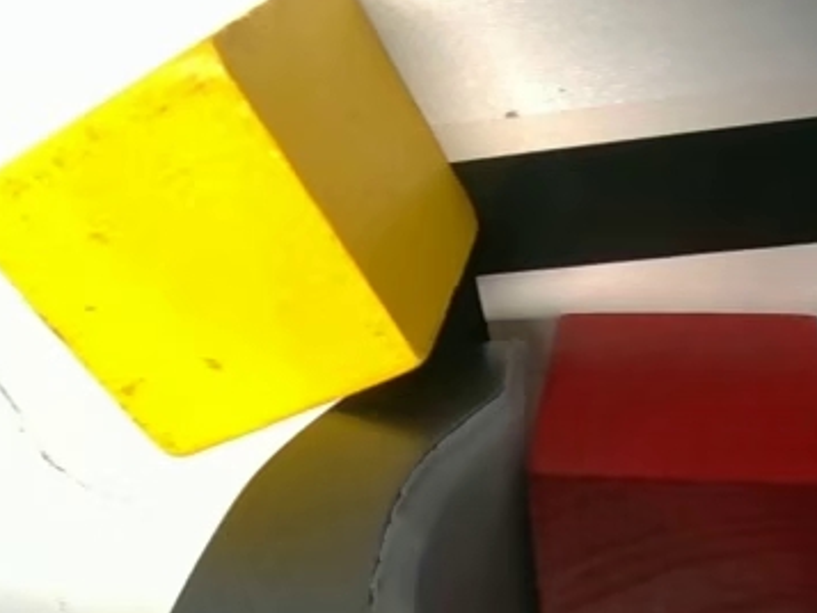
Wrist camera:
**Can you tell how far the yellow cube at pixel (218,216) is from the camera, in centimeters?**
I'd estimate 9.6 cm.

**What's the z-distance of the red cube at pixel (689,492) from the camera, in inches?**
The camera is 4.3 in from the red cube at pixel (689,492).

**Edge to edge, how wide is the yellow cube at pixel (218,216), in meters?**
Something like 0.055 m.

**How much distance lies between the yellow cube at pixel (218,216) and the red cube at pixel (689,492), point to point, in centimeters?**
Estimated: 6.3 cm.

